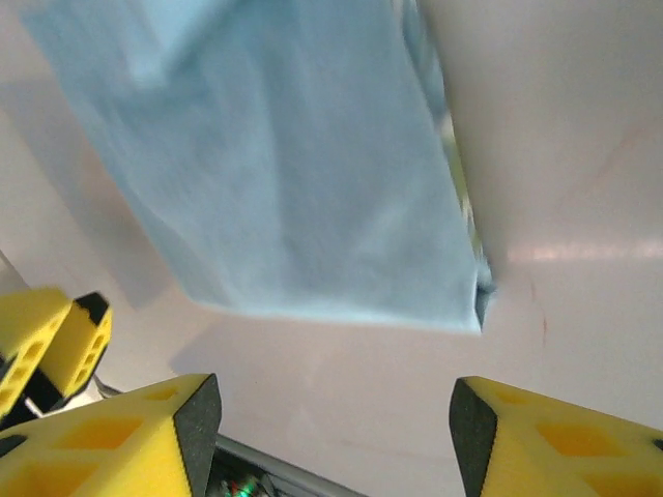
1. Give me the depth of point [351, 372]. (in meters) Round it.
~0.24 meters
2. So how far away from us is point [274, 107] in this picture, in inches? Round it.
~6 inches
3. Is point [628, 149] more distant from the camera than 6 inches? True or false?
False
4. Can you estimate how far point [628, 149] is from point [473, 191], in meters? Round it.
~0.04 meters
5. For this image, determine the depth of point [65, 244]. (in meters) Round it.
~0.40 meters
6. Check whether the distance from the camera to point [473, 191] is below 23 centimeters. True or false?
True
